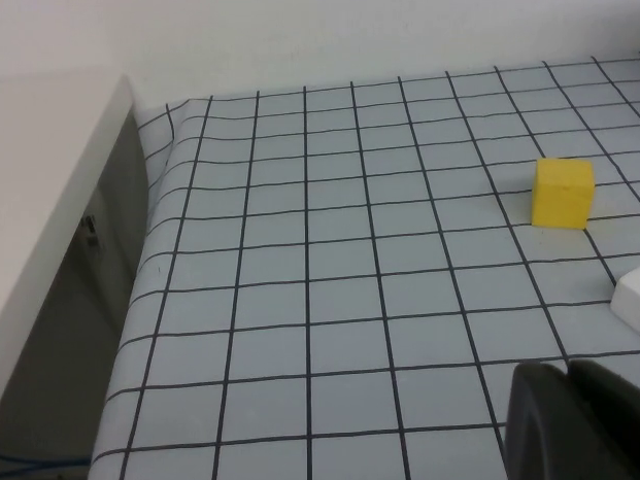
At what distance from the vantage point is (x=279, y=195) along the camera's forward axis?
1.759ft

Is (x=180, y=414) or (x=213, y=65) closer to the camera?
(x=180, y=414)

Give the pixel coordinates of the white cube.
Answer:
(636, 296)

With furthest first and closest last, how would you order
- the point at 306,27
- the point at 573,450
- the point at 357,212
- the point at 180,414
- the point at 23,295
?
the point at 306,27
the point at 357,212
the point at 23,295
the point at 180,414
the point at 573,450

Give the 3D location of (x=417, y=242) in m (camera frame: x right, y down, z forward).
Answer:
(0.073, 0.002, 0.468)

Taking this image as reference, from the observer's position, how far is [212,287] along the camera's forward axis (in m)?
0.447

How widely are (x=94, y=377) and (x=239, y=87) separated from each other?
43.5 centimetres

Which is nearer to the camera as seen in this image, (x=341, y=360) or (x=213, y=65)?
(x=341, y=360)

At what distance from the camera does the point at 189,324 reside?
0.417 meters

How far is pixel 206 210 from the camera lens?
0.526 m

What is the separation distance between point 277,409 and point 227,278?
12.7 cm

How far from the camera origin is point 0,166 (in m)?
0.535

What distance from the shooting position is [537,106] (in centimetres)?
62.0

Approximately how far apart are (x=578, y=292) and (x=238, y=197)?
27.9 cm

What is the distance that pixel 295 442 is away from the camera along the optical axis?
33.8 centimetres

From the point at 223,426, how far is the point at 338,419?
0.211 feet

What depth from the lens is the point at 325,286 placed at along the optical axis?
438 mm

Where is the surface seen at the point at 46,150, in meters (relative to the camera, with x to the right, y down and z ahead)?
(-0.237, -0.078, 0.551)
